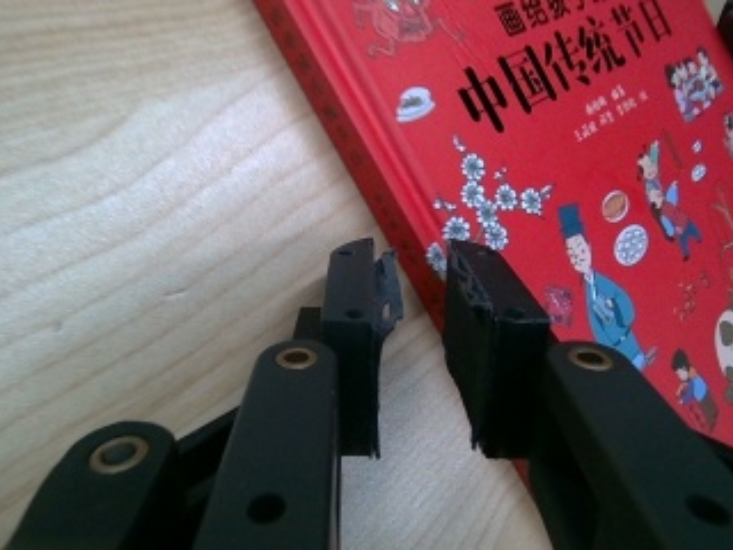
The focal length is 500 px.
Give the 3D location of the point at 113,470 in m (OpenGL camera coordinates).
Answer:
(-0.028, -0.021, -0.054)

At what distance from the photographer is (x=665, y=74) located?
17.0 cm

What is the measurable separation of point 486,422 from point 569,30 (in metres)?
0.12

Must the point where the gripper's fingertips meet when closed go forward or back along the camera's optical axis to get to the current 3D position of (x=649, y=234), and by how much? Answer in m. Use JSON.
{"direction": "forward", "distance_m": 0.032}

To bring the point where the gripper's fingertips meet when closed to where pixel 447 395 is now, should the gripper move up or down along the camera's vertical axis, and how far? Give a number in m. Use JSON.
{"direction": "down", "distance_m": 0.027}

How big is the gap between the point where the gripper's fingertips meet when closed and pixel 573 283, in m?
0.04

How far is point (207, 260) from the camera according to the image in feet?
0.33

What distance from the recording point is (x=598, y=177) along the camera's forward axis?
136mm

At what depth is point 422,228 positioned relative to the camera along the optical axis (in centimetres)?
9.9

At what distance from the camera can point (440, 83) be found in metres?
0.11

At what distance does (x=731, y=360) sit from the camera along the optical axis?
15.4 centimetres

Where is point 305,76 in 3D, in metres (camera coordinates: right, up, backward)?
(-0.013, 0.043, -0.108)

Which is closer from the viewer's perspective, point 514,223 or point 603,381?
point 603,381

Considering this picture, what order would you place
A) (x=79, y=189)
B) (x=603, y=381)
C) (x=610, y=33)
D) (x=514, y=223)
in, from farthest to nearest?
(x=610, y=33) > (x=514, y=223) > (x=79, y=189) > (x=603, y=381)

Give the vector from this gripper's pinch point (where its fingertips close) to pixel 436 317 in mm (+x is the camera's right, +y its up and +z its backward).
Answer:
(7, -8, -1)

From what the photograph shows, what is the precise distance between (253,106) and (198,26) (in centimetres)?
2.0

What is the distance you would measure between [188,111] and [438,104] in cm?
5.3

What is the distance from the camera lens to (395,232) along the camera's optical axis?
10.2 cm

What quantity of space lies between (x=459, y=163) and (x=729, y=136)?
0.14 metres

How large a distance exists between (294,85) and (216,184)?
3.1 centimetres

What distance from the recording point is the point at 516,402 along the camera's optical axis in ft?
0.25

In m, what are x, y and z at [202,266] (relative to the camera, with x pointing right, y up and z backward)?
(-0.033, 0.002, -0.099)

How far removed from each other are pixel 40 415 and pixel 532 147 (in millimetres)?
117

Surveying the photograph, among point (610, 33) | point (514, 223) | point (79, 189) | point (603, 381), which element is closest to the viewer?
point (603, 381)

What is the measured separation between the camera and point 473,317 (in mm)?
81

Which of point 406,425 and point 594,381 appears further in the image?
point 406,425

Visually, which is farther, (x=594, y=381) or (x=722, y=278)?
(x=722, y=278)
